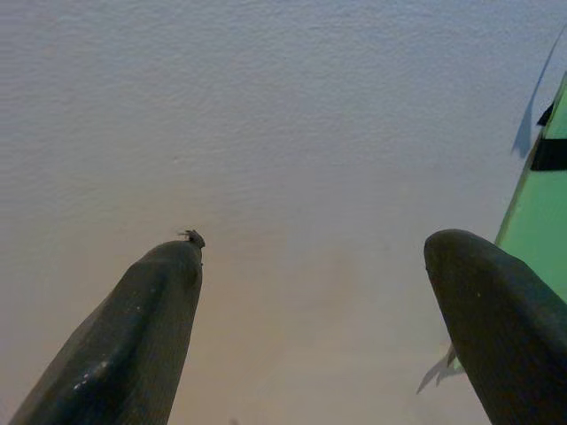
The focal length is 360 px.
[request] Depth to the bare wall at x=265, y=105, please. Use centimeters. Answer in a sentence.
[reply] Measured from the camera, the bare wall at x=265, y=105 is 17 centimeters away.
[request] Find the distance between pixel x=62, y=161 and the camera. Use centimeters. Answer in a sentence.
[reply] Pixel x=62, y=161 sits 17 centimeters from the camera.
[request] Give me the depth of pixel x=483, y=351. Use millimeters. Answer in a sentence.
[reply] Measured from the camera, pixel x=483, y=351 is 75 millimeters away.
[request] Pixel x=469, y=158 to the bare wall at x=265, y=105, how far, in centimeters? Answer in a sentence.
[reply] A straight line from pixel x=469, y=158 to the bare wall at x=265, y=105 would be 12 centimeters long.
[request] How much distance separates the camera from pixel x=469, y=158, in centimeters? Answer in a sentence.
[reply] Pixel x=469, y=158 lies at roughly 20 centimeters from the camera.
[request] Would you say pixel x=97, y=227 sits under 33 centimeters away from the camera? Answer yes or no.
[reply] yes
